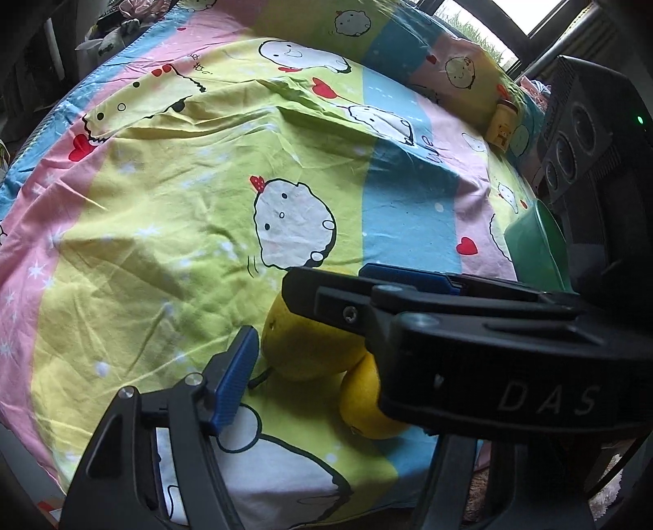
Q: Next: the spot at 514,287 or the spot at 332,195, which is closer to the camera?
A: The spot at 514,287 is nearer the lens.
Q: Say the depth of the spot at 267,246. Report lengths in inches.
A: I'd estimate 6.0 inches.
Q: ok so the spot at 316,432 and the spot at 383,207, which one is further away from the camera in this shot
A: The spot at 383,207, I'd say.
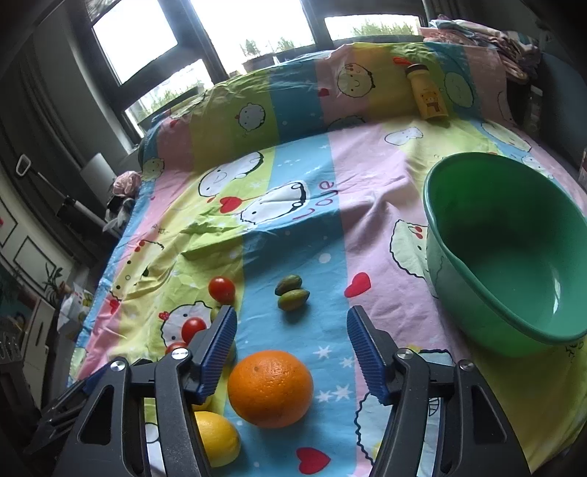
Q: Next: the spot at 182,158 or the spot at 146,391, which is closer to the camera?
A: The spot at 146,391 is nearer the lens.
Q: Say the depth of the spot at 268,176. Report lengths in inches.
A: I'd estimate 15.7 inches.
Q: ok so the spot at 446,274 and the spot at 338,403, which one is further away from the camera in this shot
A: The spot at 338,403, I'd say.
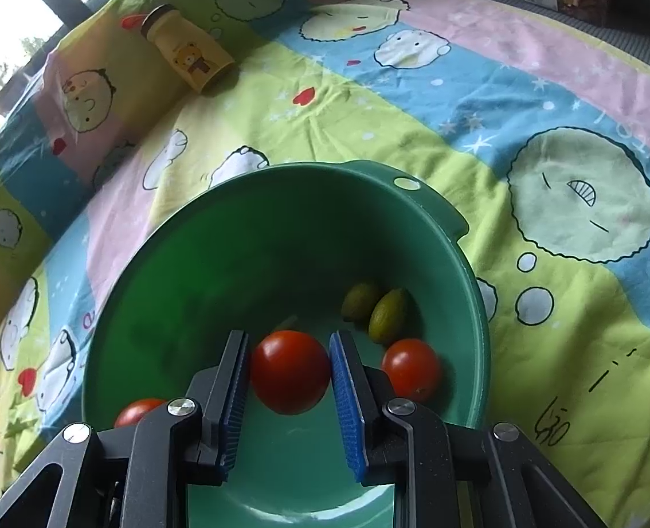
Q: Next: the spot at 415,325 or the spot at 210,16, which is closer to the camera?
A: The spot at 415,325 is nearer the lens.
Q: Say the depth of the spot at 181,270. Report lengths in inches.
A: I'd estimate 8.4 inches.
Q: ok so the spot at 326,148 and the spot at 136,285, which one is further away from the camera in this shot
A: The spot at 326,148, I'd say.
